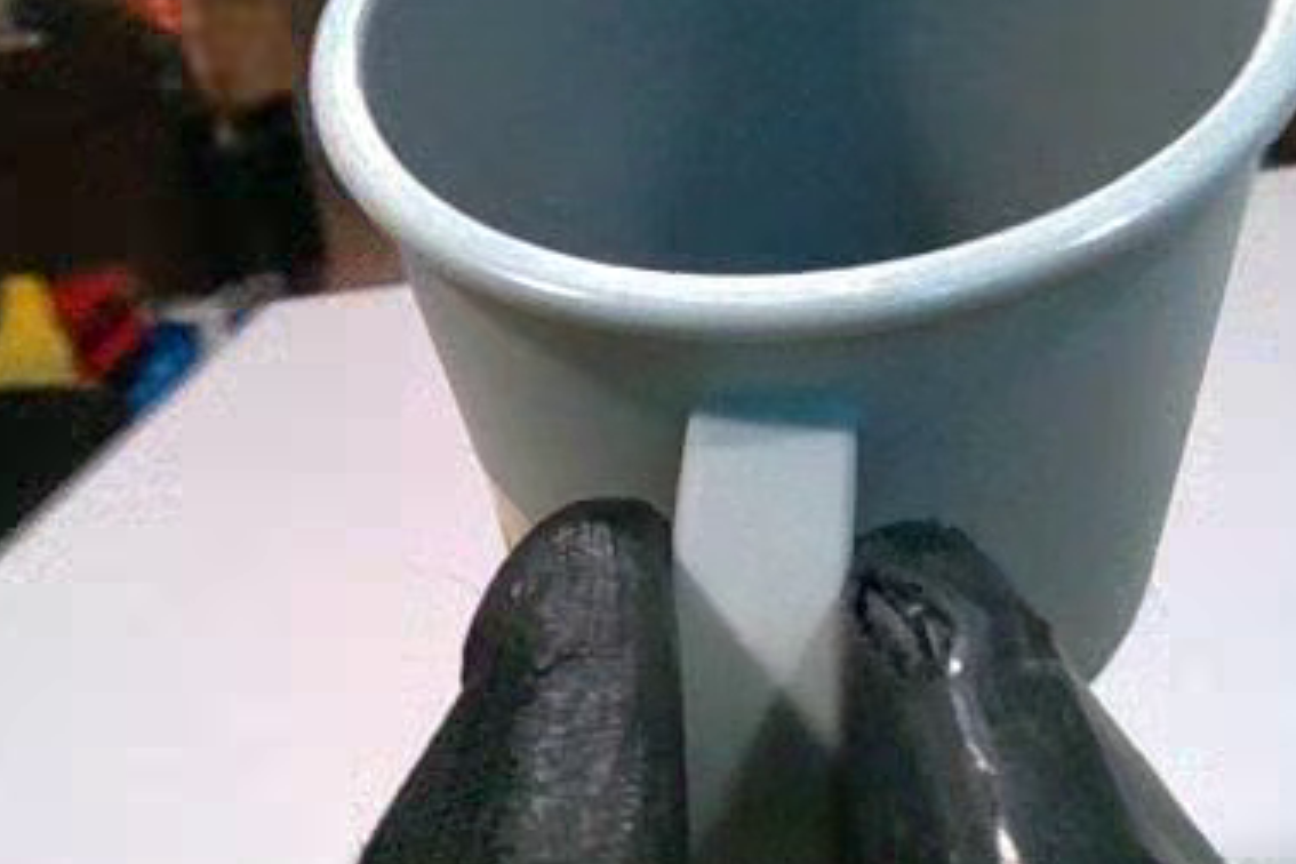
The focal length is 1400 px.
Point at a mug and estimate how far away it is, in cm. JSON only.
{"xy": [845, 135], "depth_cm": 15.6}
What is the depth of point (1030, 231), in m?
0.085
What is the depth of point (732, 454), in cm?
8.9
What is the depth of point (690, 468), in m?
0.090
